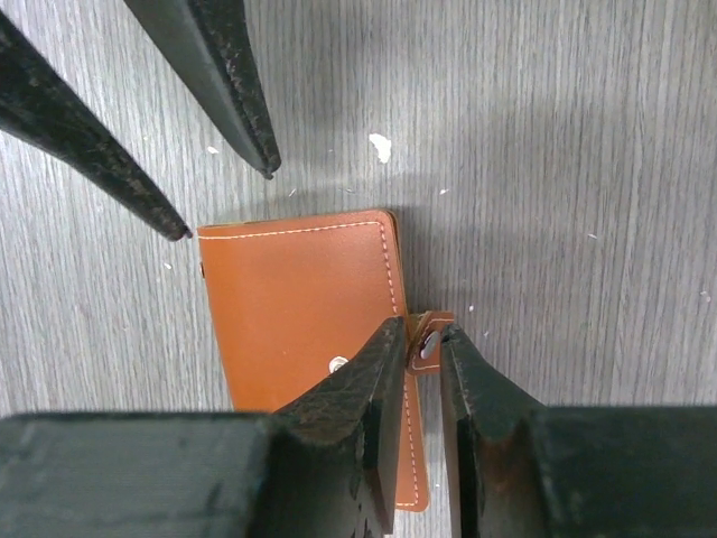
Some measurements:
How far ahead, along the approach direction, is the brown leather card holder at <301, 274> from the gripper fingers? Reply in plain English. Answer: Something like 0.9 inches.
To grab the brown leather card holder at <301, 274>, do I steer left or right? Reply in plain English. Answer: Left, that's it.
